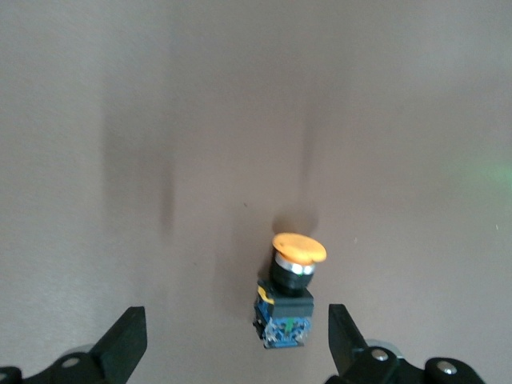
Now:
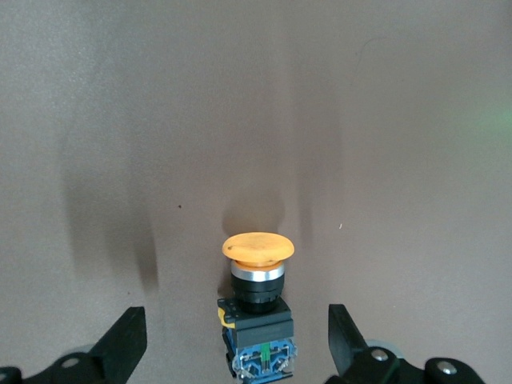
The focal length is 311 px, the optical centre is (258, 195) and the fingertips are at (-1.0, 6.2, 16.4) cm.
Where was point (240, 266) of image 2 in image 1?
[284, 257]
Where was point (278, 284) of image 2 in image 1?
[308, 277]
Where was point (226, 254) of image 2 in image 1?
[277, 247]
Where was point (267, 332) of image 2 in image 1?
[293, 310]
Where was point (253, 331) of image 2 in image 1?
[284, 308]
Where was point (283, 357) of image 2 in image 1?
[300, 330]
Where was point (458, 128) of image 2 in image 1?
[460, 177]
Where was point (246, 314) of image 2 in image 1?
[281, 294]
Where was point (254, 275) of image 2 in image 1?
[293, 267]
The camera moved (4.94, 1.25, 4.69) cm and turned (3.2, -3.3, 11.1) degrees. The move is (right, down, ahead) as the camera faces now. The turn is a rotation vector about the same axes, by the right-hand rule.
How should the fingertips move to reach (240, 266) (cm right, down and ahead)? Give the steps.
Same point in image 1: (284, 257)
Lens distortion: small
Corrected for the turn = (284, 257) rotated by (-3.2, 3.3, -11.1) degrees = (316, 268)
Parallax in x = 316 - 240 = 76 px
Pixels from centre = 316 - 258 = 58 px
Depth = (focal length * move right - pixels from centre * move ahead) / parallax = (311 * 4.94 - 58 * 4.69) / 76 = (1536.34 - 272.02) / 76 = 1264.32 / 76 = 16.6 cm
Right of the camera = (x - centre x) * depth / focal length = (240 - 258) * 16.6 / 311 = -1.0 cm
Down from the camera = (y - centre y) * depth / focal length = (266 - 195) * 16.6 / 311 = 3.8 cm
From the fingertips = (right, down, depth) - fingertips = (-1.0, 3.8, 16.6) - (-1.0, 6.2, 16.4) = (0.0, -2.4, 0.2) cm
Would the fingertips close on that exact spot? no
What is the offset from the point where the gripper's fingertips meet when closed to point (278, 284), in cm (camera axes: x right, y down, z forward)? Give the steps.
Same point in image 1: (308, 277)
Lens distortion: small
Corrected for the turn = (308, 277) rotated by (-3.2, 3.3, -11.1) degrees = (344, 284)
Parallax in x = 344 - 278 = 66 px
Pixels from centre = 344 - 258 = 86 px
Depth = (focal length * move right - pixels from centre * move ahead) / parallax = (311 * 4.94 - 86 * 4.69) / 66 = (1536.34 - 403.34) / 66 = 1133 / 66 = 17.2 cm
Right of the camera = (x - centre x) * depth / focal length = (278 - 258) * 17.2 / 311 = 1.1 cm
Down from the camera = (y - centre y) * depth / focal length = (284 - 195) * 17.2 / 311 = 4.9 cm
From the fingertips = (right, down, depth) - fingertips = (1.1, 4.9, 17.2) - (-1.0, 6.2, 16.4) = (2.1, -1.3, 0.8) cm
Would the fingertips close on that exact spot? maybe
